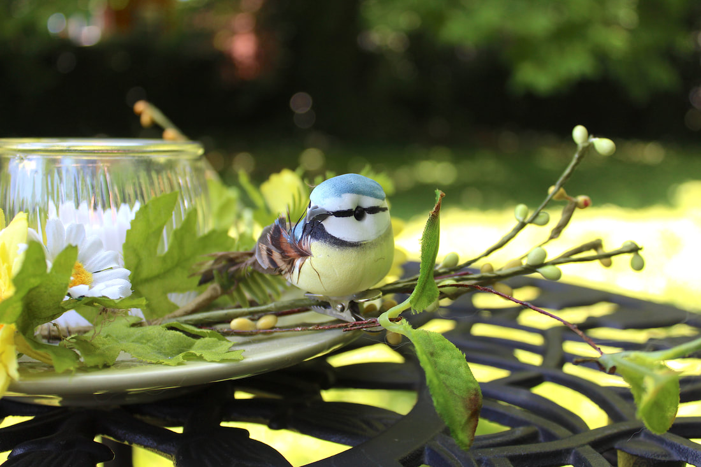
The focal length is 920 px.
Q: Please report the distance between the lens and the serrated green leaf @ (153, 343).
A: approx. 36.5 centimetres
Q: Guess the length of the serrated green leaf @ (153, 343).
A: approx. 6.8 centimetres
